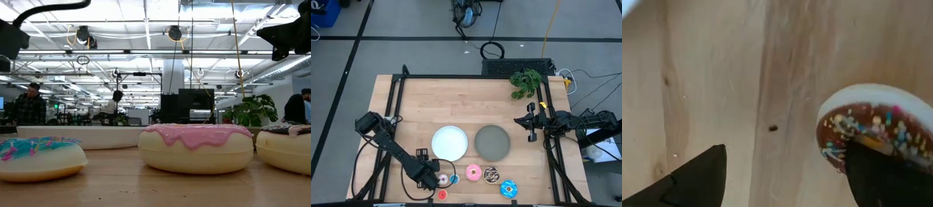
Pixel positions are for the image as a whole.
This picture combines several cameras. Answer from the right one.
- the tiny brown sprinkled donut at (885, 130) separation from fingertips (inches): 1.6
